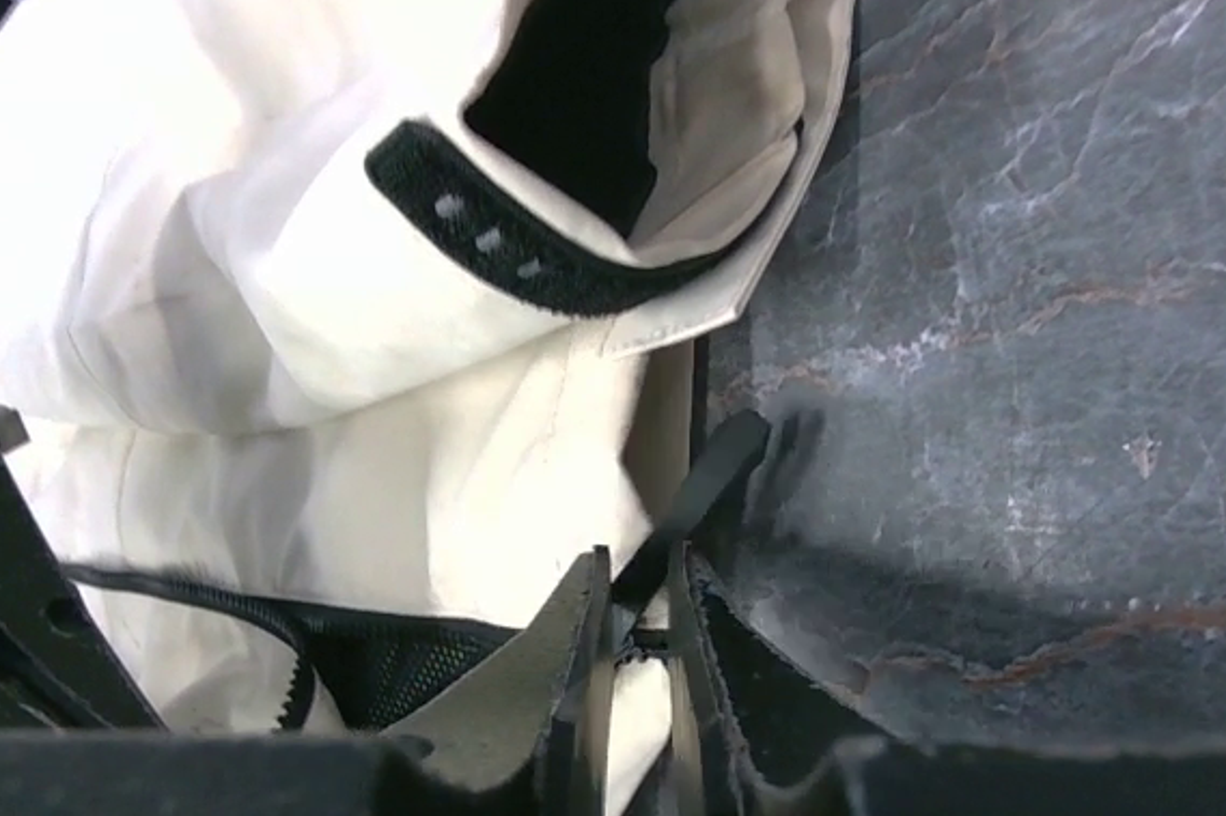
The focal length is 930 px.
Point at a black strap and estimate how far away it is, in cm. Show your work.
Location: (520, 237)
Endpoints: (365, 165), (666, 294)
Span in pixels = √((666 - 365)² + (294 - 165)²) = 327 px
Real span ≈ 4.0 cm
Depth = focal length × real span / span in pixels = 930 × 4.0 / 327 = 11.4 cm
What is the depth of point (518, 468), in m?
0.189
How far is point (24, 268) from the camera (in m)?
0.343
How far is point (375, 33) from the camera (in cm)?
21.2
